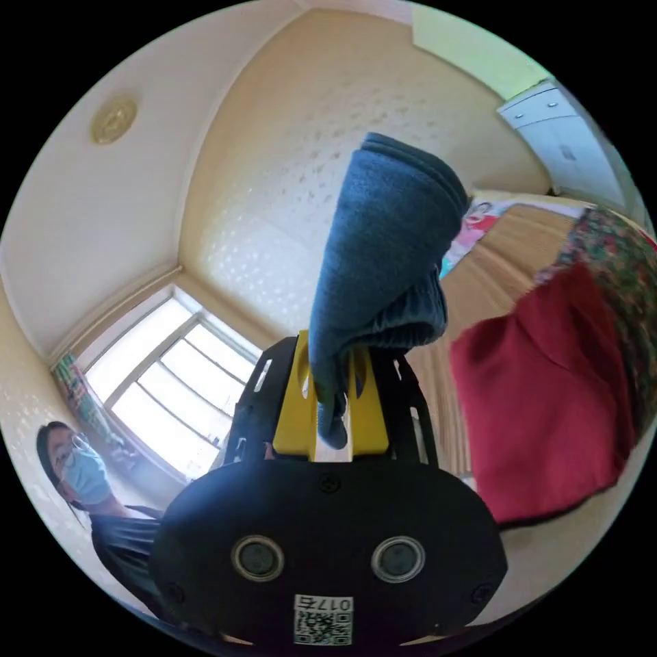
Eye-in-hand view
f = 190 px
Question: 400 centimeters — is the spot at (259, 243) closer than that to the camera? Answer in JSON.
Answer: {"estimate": true}

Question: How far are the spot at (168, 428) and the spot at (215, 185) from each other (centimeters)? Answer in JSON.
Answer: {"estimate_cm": 276.6}

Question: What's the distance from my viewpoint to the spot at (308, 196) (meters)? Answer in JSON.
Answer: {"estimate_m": 1.478}

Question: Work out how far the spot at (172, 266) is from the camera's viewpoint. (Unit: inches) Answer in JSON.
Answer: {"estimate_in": 92.4}

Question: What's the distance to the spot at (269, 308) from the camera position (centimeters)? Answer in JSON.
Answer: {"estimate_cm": 242.8}

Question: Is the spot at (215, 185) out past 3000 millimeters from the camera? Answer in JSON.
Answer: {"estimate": false}

